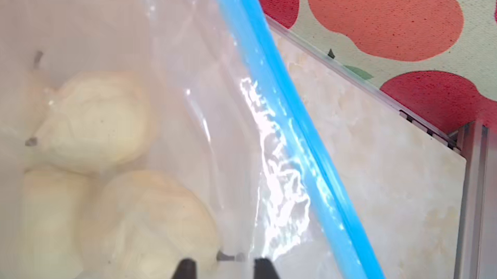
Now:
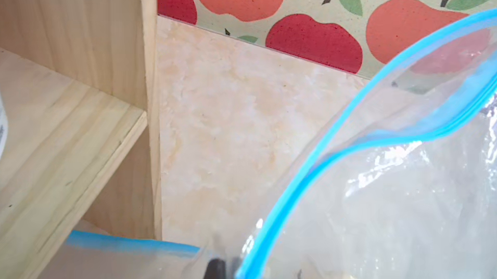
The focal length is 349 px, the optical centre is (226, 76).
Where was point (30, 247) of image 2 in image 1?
out of view
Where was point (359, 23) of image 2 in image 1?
out of view
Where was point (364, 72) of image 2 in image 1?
[299, 29]
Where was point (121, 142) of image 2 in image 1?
out of view
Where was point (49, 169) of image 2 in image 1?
out of view
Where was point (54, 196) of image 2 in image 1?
out of view
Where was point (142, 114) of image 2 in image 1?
out of view
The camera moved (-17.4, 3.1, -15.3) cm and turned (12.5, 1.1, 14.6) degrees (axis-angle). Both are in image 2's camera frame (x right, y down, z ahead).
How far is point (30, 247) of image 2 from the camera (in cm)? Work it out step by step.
Match in image 1: out of view, so can't triangulate
Estimated depth: about 15.9 cm
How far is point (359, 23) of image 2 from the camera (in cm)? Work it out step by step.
Match in image 1: out of view, so can't triangulate
Estimated depth: about 61.6 cm
